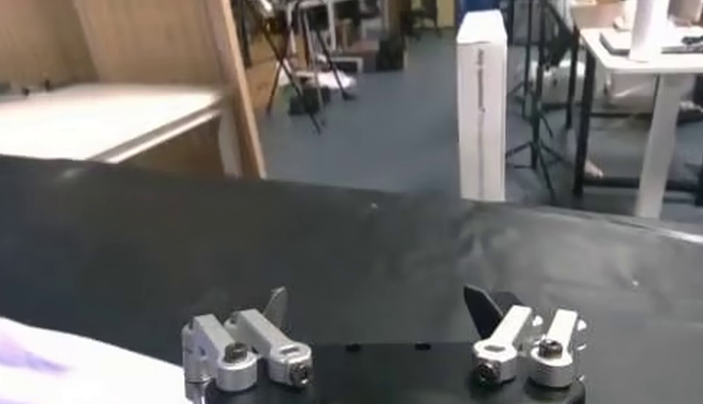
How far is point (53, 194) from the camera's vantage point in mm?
724

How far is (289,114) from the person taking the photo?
3993mm

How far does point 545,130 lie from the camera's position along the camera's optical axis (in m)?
3.07

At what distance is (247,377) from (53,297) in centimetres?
43.7

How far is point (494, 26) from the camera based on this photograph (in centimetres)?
126.9

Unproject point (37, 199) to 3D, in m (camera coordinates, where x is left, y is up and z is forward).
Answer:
(0.471, 0.003, 0.713)

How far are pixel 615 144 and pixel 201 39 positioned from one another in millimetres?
2323

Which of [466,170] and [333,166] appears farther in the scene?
[333,166]

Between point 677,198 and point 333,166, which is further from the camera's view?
point 333,166

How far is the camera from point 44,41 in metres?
1.92

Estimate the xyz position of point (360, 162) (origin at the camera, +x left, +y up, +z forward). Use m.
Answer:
(-0.057, 0.243, 2.892)

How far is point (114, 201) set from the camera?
26.72 inches

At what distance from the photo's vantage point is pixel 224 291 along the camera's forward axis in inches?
18.32

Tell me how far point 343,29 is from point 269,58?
170.0cm

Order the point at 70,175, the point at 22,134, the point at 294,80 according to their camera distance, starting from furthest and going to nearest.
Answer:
the point at 294,80 → the point at 22,134 → the point at 70,175

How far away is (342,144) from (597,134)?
1599 millimetres

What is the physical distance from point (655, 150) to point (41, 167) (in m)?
1.46

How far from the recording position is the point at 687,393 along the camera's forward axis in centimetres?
31.4

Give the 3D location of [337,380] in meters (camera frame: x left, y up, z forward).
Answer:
(0.004, -0.054, 0.147)

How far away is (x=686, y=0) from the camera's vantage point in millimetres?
1905

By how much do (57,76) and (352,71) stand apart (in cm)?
356.8

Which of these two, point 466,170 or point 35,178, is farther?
point 466,170

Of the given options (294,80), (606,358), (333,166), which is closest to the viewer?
(606,358)
